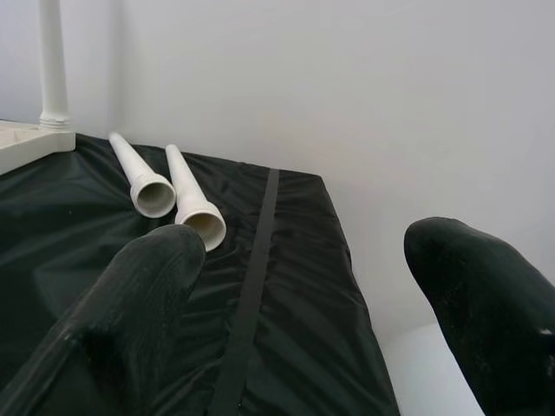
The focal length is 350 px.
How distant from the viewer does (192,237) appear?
0.090 m

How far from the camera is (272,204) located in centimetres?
48.6

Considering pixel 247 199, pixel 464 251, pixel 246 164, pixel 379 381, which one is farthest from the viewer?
pixel 246 164

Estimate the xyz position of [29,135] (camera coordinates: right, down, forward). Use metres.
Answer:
(-0.407, -0.111, 0.571)

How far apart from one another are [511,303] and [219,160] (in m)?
0.637

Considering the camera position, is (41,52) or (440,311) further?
(41,52)

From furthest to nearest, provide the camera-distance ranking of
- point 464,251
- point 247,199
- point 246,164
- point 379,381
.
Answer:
1. point 246,164
2. point 247,199
3. point 379,381
4. point 464,251

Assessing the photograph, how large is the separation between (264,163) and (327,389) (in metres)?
0.544

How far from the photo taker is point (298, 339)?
22.5cm

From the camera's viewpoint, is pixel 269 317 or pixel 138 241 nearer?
pixel 138 241

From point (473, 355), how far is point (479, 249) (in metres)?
0.022

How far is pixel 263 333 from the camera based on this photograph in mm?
225

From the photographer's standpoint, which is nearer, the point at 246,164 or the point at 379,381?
the point at 379,381

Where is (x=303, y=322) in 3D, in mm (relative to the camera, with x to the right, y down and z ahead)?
(18, 83, 242)

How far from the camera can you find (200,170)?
0.577 meters

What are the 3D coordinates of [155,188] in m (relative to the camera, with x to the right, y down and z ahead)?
(-0.154, -0.018, 0.438)

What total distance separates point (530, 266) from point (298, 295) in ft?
0.714

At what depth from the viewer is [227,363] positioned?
19.7cm

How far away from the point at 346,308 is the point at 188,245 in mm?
207

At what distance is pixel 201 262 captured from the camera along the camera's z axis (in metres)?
0.095

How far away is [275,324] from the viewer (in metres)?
0.235

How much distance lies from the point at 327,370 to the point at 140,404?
161 mm

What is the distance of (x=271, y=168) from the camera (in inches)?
27.23
